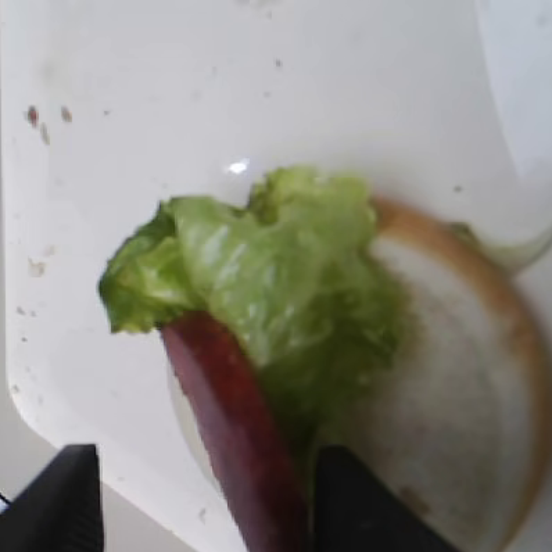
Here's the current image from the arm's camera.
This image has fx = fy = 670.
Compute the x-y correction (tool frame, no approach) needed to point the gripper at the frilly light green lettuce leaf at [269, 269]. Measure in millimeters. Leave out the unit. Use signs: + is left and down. [-11, -39]
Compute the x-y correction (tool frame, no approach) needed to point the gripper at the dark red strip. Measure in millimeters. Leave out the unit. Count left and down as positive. [-6, -11]
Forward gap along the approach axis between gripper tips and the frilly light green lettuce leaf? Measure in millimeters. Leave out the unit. 12
